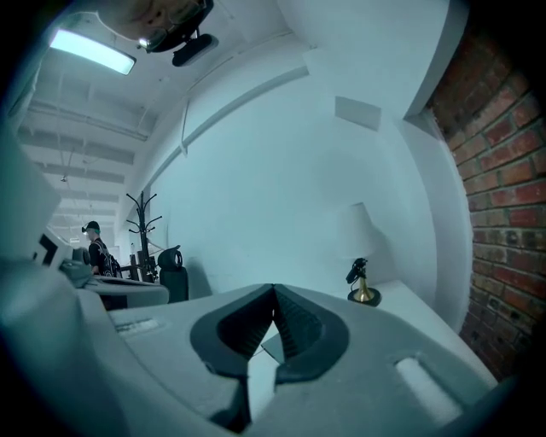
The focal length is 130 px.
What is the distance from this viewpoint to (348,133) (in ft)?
1.810

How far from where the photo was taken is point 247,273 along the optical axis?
74.6 cm

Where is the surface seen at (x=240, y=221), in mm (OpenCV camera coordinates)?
(-208, 23, 787)

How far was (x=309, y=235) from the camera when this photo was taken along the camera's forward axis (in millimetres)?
615

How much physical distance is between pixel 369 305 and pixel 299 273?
0.351m

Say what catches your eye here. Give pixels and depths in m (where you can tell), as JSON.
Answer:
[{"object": "table lamp", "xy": [363, 281], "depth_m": 0.407}, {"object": "notebook", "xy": [271, 348]}]

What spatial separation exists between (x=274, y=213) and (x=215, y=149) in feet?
2.509

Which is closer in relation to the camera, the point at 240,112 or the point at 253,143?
the point at 253,143

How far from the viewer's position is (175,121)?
1300 mm

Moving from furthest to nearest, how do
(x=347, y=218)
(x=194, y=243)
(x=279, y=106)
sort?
(x=194, y=243), (x=279, y=106), (x=347, y=218)

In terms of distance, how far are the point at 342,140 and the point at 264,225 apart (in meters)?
0.627

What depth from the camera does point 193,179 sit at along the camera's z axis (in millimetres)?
1036

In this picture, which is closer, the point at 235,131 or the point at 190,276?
the point at 235,131

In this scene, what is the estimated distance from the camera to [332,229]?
22.53 inches

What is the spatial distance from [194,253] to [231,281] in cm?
45.0

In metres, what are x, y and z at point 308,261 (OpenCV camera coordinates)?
(0.173, 0.217, 0.609)

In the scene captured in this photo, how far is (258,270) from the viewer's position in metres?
0.715

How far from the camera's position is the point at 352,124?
542 mm
